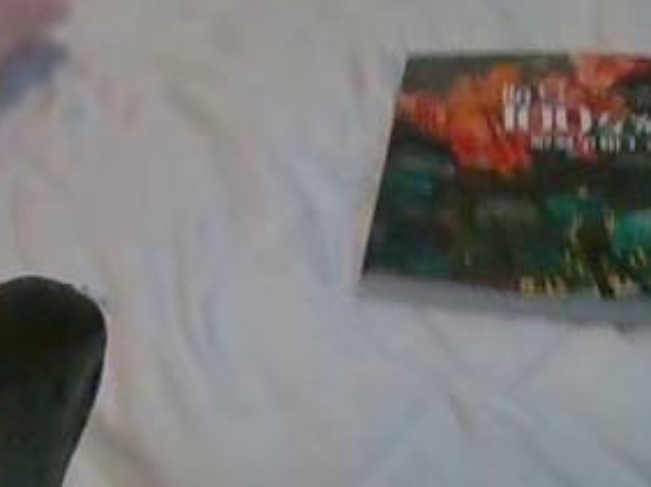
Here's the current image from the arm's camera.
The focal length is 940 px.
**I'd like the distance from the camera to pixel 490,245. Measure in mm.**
It's 392 millimeters away.

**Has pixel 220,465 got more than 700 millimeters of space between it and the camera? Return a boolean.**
False

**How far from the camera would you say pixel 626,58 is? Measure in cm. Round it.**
It's roughly 51 centimeters from the lens.

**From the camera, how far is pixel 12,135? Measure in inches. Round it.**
Around 18 inches.

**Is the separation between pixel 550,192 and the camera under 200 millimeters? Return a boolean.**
False

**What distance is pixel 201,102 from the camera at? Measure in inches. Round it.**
The depth is 19 inches.

